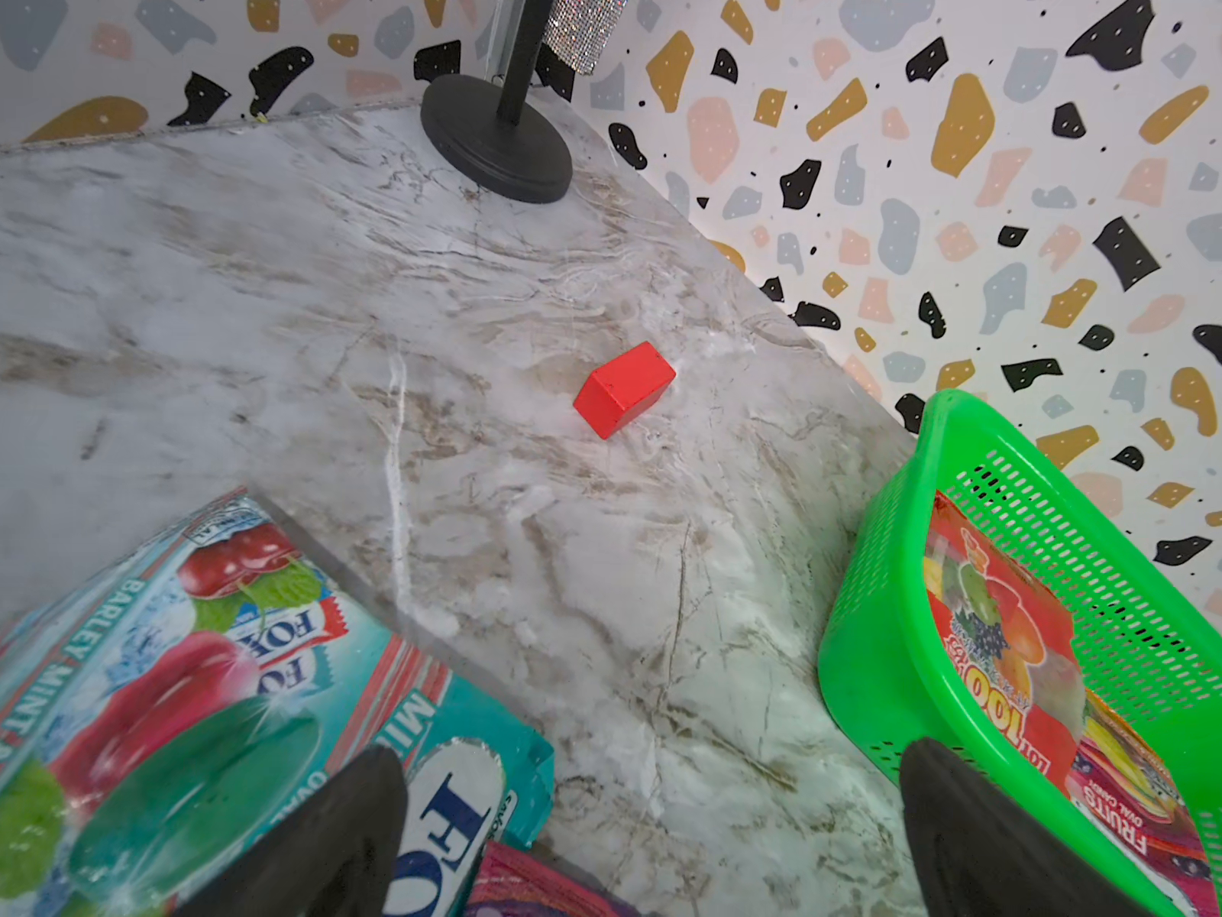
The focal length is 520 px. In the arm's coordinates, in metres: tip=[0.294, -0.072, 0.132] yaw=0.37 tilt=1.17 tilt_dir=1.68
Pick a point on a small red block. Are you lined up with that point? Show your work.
Small red block: at (626, 383)
Spot straight below the gripper: (490, 816)
Error right in the image ≈ 0.038 m
Error up in the image ≈ 0.195 m
Image right, in the arm's axes = (cos(yaw), sin(yaw)) = (cos(0.37), sin(0.37)) = (0.932, 0.362)
Image up, in the arm's axes = (-sin(yaw), cos(yaw)) = (-0.362, 0.932)
Move = error right × image right + error up × image up = 0.038 × (0.932, 0.362) + 0.195 × (-0.362, 0.932) = (-0.035, 0.195) m
Goal = tip + move = (0.294, -0.072) + (-0.035, 0.195) = (0.259, 0.123) m
Distance to move = √((-0.035)² + 0.195²) = 0.198 m
Lined up (within 0.02 m)? 0.198 ≥ 0.02, so no
